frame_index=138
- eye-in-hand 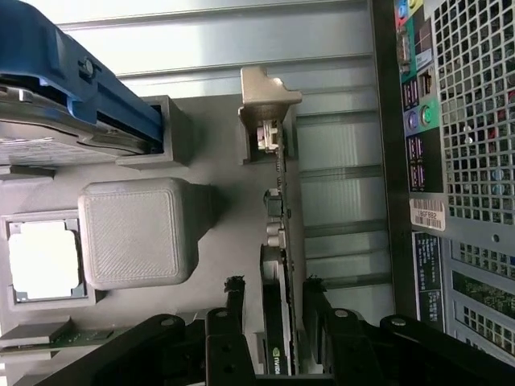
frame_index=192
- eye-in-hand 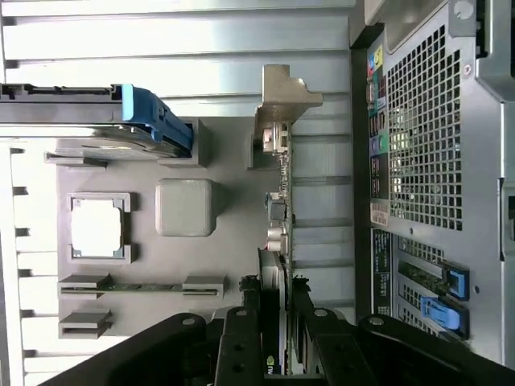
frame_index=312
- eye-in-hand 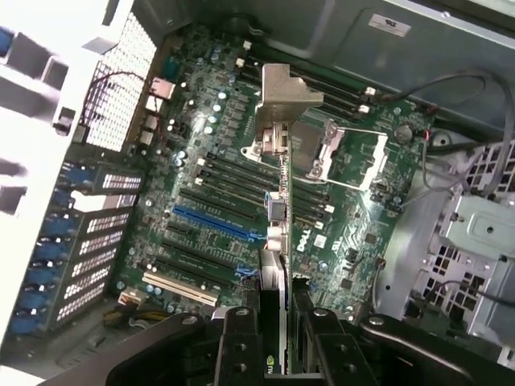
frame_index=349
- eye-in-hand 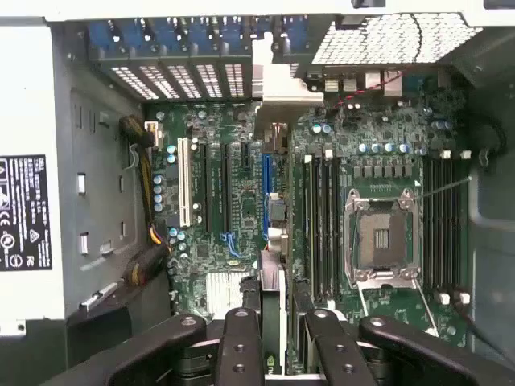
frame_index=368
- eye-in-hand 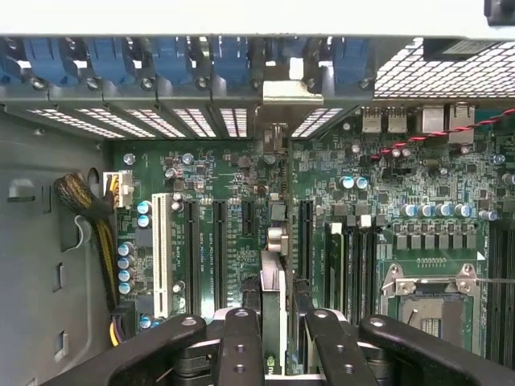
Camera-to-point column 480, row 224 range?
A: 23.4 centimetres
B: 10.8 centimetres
A
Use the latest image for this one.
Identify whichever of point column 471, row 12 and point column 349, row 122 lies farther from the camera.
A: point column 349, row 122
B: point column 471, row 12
A
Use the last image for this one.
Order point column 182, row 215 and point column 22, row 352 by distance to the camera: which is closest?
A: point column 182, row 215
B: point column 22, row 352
B
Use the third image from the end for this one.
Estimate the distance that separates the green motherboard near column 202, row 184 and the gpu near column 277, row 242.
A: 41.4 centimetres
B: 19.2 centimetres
B
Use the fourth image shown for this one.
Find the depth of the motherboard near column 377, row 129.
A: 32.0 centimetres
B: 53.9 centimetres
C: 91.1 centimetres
A
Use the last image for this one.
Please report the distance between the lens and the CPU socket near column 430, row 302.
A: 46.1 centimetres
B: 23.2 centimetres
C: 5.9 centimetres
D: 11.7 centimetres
B
